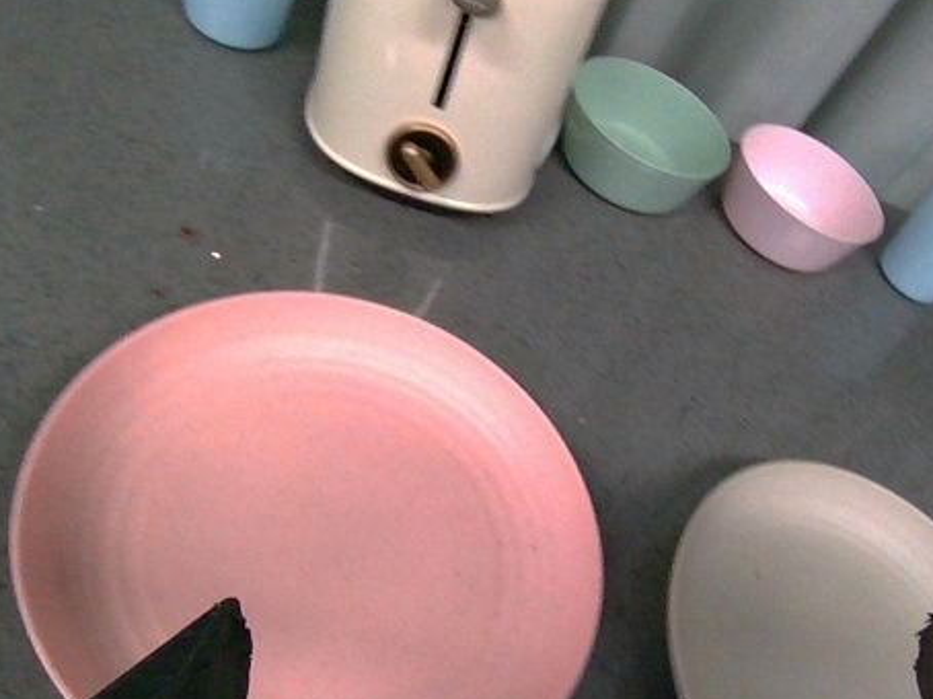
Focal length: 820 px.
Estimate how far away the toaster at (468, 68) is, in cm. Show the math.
True span ≈ 12.8 cm
Opposite edges: (323, 39), (569, 89)
Span in the image = √((569 - 323)² + (89 - 39)²) = 251 px
Distance = focal length · true span / span in the image = 820 · 12.8 / 251 = 41.8 cm
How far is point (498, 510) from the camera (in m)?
0.380
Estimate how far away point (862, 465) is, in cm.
49.9
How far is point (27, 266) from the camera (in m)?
0.364
